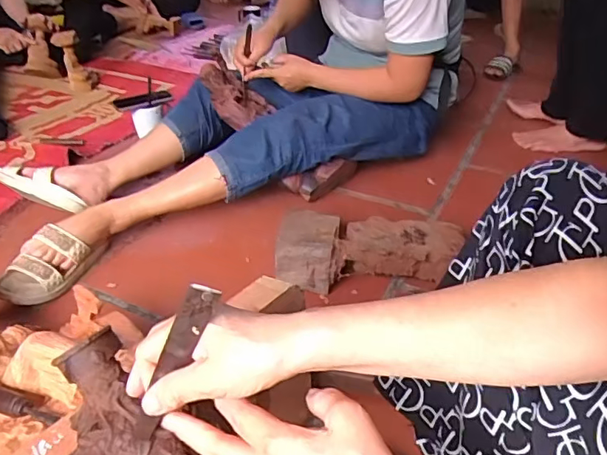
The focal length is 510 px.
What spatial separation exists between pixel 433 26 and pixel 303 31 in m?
0.549

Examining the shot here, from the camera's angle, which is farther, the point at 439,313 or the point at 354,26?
the point at 354,26

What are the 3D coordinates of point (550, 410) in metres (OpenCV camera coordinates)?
(0.183, 0.135, 0.381)

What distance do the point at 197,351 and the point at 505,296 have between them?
0.201 meters

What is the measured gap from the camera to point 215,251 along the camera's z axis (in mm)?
974

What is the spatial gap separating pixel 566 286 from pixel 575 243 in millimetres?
109

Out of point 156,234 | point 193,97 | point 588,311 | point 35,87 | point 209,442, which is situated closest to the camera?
point 588,311

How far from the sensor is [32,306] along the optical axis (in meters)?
0.866

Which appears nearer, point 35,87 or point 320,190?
point 320,190

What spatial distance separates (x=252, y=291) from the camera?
1.847 feet

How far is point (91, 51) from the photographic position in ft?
6.715

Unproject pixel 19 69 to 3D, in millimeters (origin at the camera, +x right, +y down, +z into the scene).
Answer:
(-971, -539, 1761)

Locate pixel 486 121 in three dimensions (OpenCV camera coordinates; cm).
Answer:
(52.9, -30.7, 149.0)

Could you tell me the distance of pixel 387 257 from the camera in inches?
33.26

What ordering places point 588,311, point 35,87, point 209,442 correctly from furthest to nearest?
point 35,87 > point 209,442 > point 588,311

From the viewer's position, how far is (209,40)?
88.41 inches

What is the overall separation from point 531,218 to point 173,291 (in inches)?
25.51

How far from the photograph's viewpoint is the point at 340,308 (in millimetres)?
340

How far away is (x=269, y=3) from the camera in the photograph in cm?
270.0

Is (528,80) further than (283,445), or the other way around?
(528,80)

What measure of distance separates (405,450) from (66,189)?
2.746 ft

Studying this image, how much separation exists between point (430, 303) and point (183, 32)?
228.2cm

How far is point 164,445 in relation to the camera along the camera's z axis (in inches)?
14.73
